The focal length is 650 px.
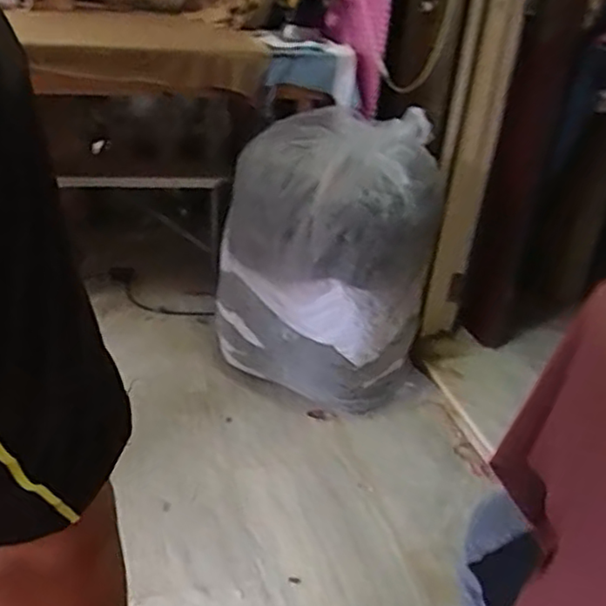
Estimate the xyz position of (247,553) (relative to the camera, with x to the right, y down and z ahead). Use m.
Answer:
(-0.109, 0.492, 1.276)

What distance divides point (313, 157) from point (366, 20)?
0.403m

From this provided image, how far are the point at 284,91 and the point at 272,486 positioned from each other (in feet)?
3.288

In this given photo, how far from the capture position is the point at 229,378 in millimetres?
1779

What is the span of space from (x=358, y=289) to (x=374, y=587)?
2.007 ft

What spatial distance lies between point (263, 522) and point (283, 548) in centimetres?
7.5

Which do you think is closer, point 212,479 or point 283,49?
point 212,479

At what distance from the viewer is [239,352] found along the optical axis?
5.603 ft

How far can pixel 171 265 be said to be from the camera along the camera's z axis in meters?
2.144

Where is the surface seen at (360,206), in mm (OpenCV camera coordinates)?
(120, -203, 1391)

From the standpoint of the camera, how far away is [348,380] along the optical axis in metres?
1.565

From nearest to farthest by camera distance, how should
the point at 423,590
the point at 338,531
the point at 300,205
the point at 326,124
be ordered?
1. the point at 423,590
2. the point at 338,531
3. the point at 300,205
4. the point at 326,124

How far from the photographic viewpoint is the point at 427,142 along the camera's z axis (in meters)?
1.611

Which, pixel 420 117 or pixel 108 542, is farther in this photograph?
pixel 420 117

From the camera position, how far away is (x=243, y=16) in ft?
6.741

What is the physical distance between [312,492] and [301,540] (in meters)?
0.143

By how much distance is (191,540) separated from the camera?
1.283 metres

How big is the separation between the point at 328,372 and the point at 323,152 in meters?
0.526

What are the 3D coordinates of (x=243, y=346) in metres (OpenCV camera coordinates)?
(-0.154, 0.111, 1.674)

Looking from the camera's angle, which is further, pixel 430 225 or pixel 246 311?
pixel 246 311

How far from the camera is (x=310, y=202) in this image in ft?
4.896

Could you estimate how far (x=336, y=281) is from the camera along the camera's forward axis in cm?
148.0

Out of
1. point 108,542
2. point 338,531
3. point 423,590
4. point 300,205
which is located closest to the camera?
point 108,542
